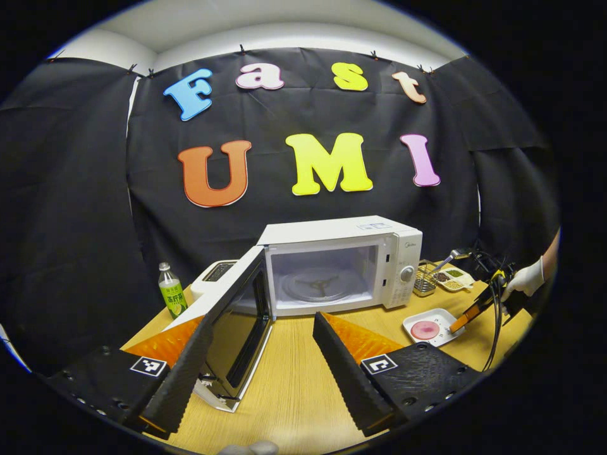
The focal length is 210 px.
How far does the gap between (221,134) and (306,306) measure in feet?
2.49

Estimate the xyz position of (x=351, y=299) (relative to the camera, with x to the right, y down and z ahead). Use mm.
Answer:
(131, 211, 489)

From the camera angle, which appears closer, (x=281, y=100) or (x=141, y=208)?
(x=141, y=208)

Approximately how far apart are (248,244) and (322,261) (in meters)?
0.29

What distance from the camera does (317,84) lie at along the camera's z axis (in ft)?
2.34

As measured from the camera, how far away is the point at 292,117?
72.7 centimetres

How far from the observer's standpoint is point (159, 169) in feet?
2.06

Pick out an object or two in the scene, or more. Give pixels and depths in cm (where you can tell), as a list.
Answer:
- microwave (339, 265): 66.6 cm
- glass turntable (317, 285)
- table (294, 379): 27.1 cm

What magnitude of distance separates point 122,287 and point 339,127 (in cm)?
117.8

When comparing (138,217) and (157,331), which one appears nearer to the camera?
(157,331)

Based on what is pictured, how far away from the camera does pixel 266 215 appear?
757 mm

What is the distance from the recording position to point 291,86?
698mm

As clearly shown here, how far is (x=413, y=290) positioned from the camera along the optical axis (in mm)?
550

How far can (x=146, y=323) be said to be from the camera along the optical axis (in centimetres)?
59.4

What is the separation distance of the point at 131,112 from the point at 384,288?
4.135 ft

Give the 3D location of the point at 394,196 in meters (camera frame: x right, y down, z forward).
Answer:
(0.396, -0.150, 0.798)

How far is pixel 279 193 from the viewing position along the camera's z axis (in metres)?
0.76

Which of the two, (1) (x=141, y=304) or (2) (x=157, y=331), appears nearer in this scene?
(2) (x=157, y=331)
